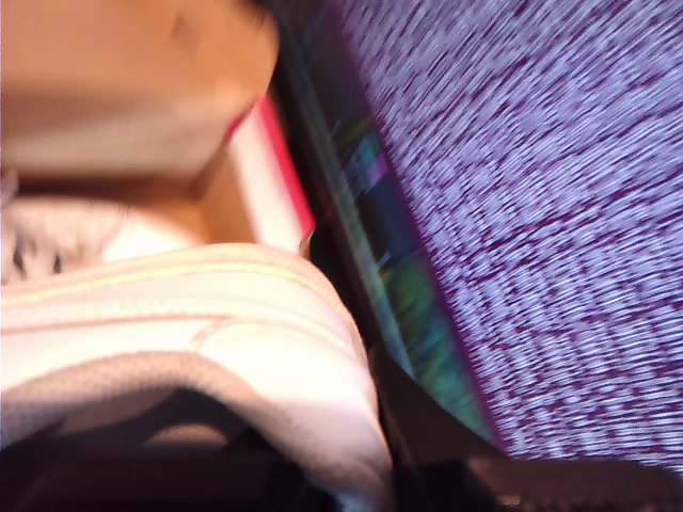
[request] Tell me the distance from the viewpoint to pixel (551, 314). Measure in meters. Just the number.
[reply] 0.211
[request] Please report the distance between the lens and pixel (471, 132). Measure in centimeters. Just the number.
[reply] 22.7
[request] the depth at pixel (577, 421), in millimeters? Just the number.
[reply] 209
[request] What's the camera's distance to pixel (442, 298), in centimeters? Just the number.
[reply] 24.5
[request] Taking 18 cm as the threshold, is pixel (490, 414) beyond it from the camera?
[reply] Yes.
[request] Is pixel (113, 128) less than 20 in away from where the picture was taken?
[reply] Yes.
